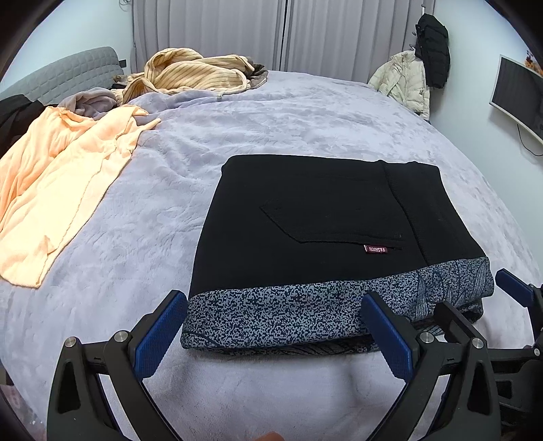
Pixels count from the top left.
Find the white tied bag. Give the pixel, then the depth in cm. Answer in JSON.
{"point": null, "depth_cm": null}
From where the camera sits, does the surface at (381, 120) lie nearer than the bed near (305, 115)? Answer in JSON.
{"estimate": false}
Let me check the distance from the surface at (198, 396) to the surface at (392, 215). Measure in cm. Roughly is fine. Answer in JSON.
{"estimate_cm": 21}
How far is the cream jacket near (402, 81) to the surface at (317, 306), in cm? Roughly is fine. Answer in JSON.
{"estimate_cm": 203}
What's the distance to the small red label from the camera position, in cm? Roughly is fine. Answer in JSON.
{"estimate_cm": 14}
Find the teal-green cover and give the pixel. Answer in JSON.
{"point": null}
